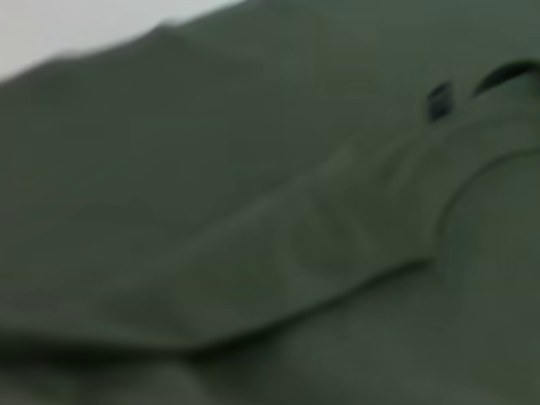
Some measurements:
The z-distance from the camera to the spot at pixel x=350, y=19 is 579 mm.
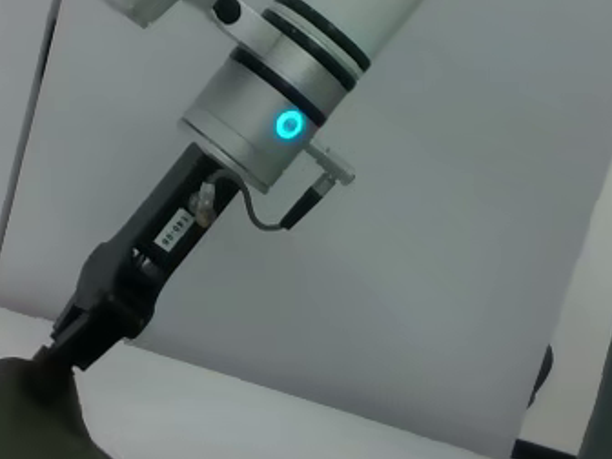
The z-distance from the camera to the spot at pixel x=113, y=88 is 756 mm.
